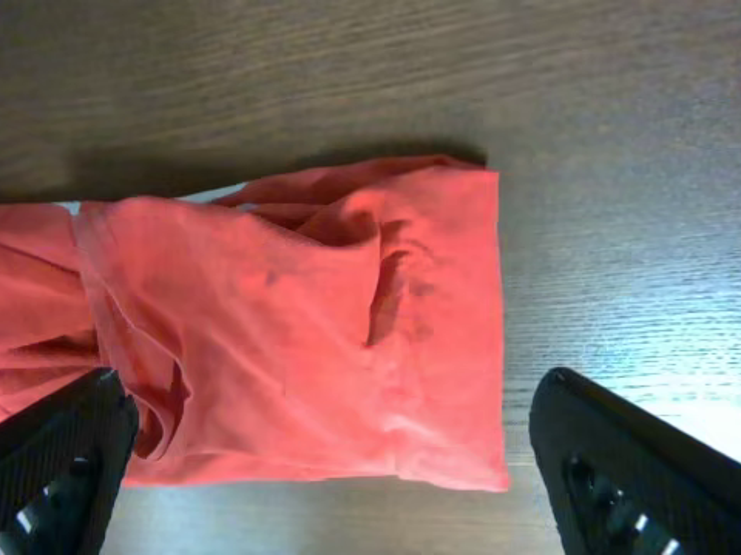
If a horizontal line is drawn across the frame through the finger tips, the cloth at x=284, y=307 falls above it.
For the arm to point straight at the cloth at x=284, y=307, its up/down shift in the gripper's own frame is 3.4 cm down.
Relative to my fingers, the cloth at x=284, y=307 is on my left.
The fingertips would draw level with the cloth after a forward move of 12.5 cm.
